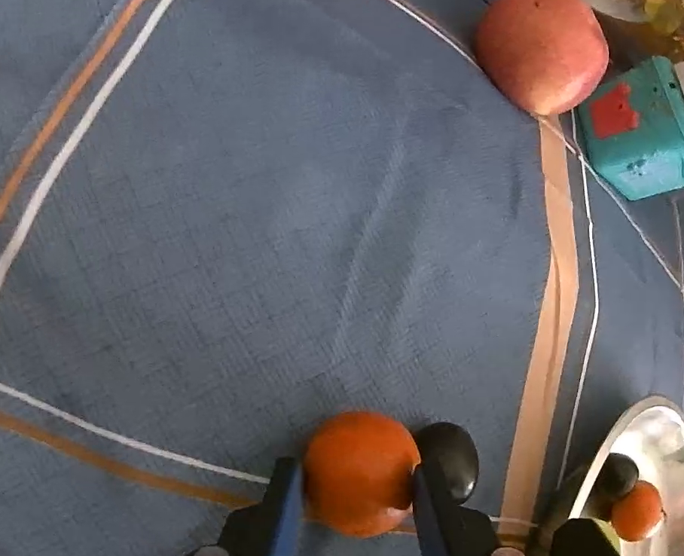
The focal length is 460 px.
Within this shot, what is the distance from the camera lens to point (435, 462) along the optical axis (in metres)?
0.11

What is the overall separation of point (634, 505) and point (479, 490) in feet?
0.38

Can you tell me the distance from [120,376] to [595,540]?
0.13 metres

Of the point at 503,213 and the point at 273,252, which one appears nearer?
the point at 273,252

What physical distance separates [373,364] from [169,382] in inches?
2.58

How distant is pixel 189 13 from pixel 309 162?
7.4cm

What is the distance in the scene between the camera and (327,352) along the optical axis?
141 millimetres

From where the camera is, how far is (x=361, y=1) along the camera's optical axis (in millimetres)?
192

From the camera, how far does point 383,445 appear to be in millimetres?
114

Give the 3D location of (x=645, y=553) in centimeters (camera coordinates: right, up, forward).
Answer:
(21.5, -18.4, 22.9)

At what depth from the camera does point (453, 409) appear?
0.16 meters

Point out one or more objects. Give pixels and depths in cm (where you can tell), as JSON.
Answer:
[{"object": "small orange", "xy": [361, 470], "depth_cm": 11.0}, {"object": "dark plum", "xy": [450, 456]}]

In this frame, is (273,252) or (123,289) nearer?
(123,289)

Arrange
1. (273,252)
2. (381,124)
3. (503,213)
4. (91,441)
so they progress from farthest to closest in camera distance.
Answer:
(503,213) > (381,124) > (273,252) > (91,441)

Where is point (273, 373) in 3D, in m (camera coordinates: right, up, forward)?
(-0.020, -0.027, 0.130)

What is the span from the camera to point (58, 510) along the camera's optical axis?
0.294 ft

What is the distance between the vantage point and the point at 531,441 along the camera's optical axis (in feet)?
0.59

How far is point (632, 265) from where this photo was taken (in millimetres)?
271
